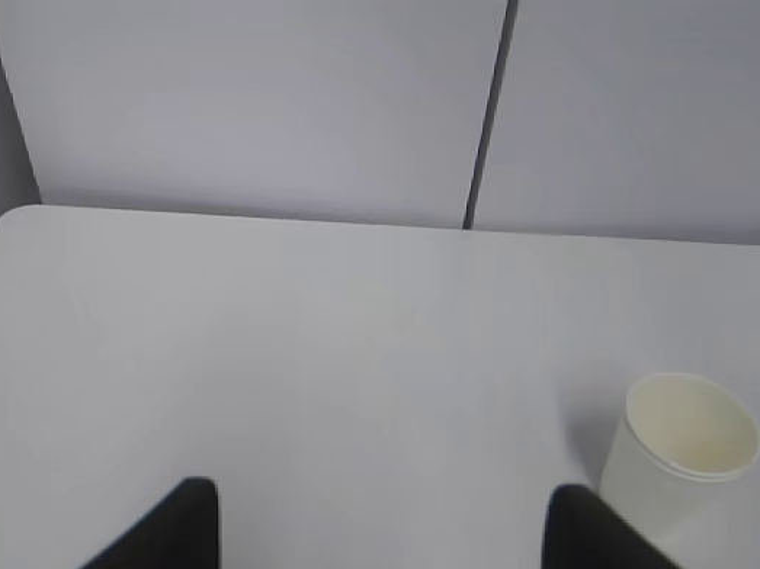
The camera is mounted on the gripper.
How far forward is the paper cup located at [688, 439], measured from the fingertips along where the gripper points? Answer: About 0.289 m along the axis.
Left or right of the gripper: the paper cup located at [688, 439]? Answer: It's right for the paper cup located at [688, 439].
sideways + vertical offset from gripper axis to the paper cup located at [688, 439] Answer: Go 0.188 m to the right and 0.152 m down.
